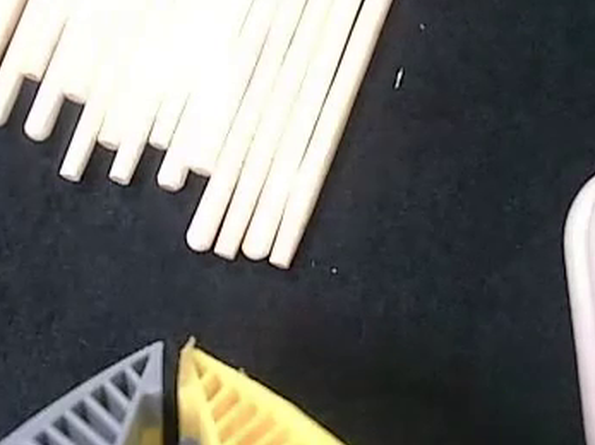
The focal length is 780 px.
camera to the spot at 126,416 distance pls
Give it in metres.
0.113 m

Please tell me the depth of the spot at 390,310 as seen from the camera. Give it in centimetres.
15.6 cm

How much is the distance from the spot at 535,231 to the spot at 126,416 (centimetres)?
9.0 cm

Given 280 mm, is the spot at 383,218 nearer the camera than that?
Yes

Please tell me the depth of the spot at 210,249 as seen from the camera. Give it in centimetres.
16.0 cm

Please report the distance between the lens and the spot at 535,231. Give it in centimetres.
16.0 cm

